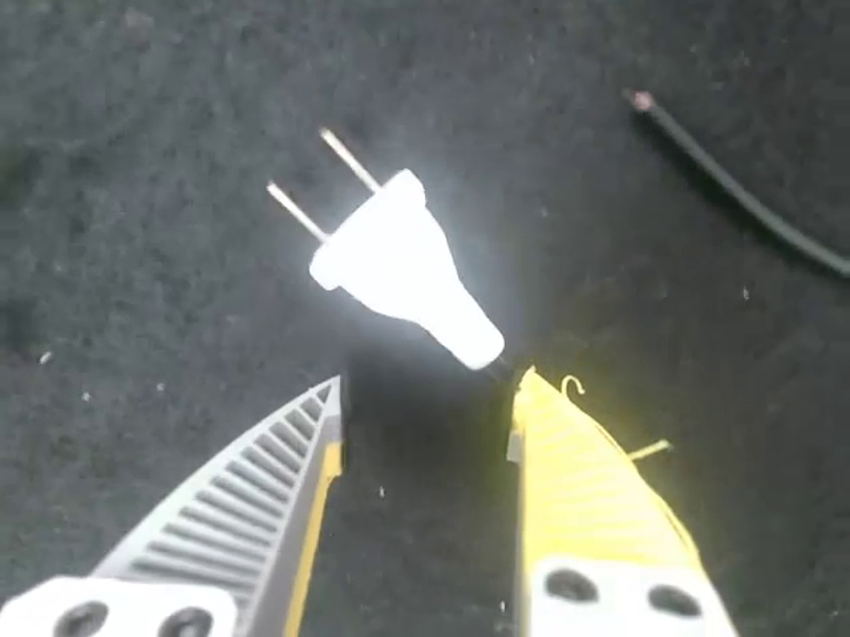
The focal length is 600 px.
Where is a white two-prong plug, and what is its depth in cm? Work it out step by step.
Location: (397, 264)
Edges: (326, 289), (442, 228)
Span in the image = sqrt((442 - 326)^2 + (289 - 228)^2) = 131 px
Physical span ≈ 2.6 cm
Distance = focal length * physical span / span in the image = 600 * 2.6 / 131 = 11.9 cm
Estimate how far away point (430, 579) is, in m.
0.148
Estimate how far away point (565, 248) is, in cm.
12.0
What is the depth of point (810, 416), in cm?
13.3
